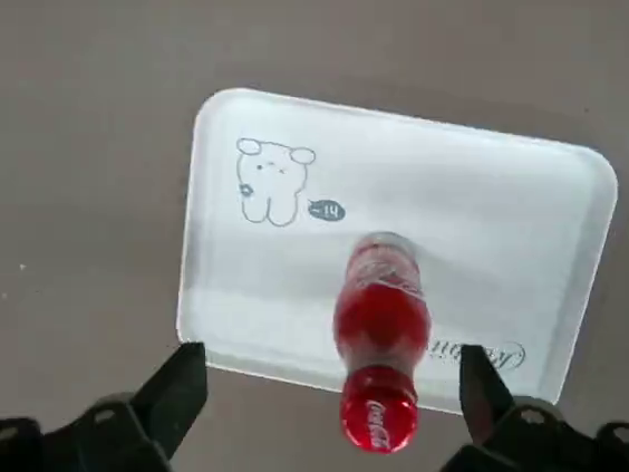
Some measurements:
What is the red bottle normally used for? It is used to hold a drink.
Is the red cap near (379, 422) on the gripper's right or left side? Right.
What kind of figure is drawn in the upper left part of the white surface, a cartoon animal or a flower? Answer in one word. Animal
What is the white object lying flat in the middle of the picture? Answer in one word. Tray
